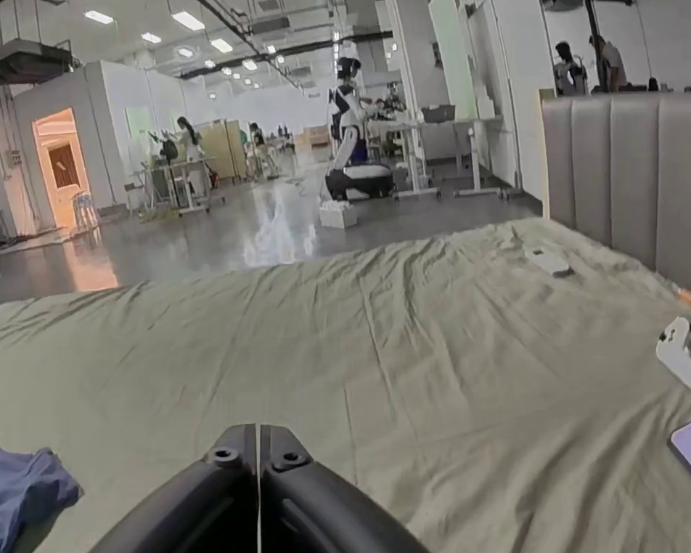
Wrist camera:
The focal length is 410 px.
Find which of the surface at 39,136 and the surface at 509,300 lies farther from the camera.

surface at 39,136

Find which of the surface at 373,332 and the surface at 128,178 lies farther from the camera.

surface at 128,178

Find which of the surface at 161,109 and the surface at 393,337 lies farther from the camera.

surface at 161,109

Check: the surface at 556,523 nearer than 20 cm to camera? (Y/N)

N

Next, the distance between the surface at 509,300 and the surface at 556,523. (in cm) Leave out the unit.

48.1

